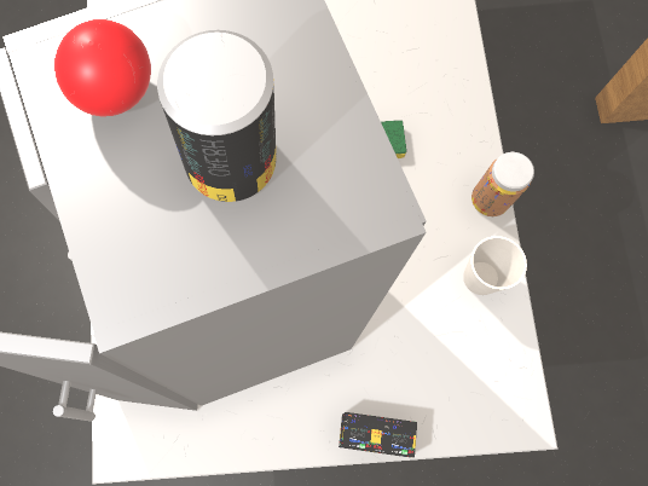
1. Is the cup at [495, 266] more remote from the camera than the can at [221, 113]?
yes
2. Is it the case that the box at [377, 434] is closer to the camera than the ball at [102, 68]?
no
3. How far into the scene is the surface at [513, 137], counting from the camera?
85.9 inches
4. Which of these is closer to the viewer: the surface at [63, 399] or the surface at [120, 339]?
the surface at [120, 339]
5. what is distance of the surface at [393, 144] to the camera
46.0 inches
